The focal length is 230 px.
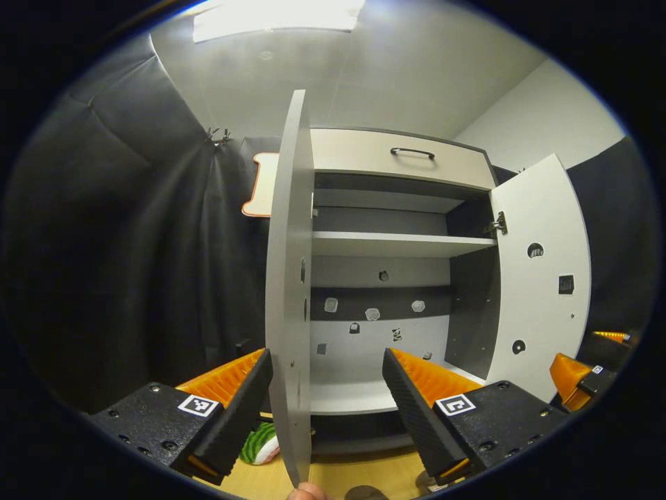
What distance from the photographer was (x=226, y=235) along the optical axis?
67.3cm

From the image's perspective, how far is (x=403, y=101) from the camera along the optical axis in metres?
1.228

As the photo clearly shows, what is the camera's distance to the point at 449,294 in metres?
0.610

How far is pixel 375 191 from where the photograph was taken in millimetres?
518

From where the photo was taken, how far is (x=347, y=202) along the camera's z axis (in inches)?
24.13

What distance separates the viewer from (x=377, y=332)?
597mm

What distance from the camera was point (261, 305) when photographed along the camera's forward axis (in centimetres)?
64.7

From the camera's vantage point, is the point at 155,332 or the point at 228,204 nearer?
the point at 155,332

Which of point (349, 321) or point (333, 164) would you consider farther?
point (349, 321)

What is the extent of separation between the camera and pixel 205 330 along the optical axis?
0.607 meters

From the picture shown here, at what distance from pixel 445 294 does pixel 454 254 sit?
0.146 meters

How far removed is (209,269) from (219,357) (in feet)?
1.134

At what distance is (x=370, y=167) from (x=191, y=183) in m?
0.591

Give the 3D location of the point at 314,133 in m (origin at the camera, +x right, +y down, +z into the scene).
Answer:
(-0.040, -0.298, 0.435)

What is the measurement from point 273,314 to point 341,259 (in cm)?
48.6

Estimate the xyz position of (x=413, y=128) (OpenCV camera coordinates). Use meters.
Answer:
(0.678, -1.162, 1.512)

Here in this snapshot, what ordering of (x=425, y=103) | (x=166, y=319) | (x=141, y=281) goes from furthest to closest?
(x=425, y=103) → (x=166, y=319) → (x=141, y=281)

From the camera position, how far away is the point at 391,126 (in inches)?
59.82

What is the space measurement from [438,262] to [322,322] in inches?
15.87

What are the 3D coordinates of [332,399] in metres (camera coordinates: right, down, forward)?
(0.001, 0.390, 0.400)

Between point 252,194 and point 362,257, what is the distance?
436 millimetres

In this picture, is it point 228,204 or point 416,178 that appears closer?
point 416,178

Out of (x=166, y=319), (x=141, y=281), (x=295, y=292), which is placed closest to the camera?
(x=295, y=292)
